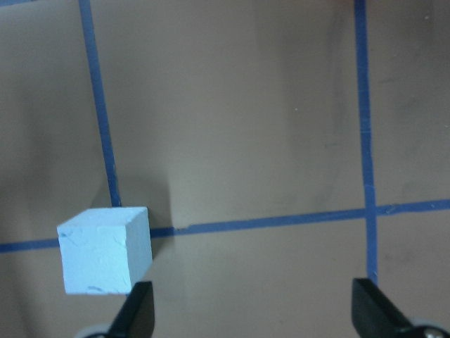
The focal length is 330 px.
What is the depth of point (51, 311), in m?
0.351
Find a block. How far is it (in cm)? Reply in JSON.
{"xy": [105, 246], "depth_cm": 26.7}
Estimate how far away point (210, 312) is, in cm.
33.8
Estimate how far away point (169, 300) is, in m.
0.339
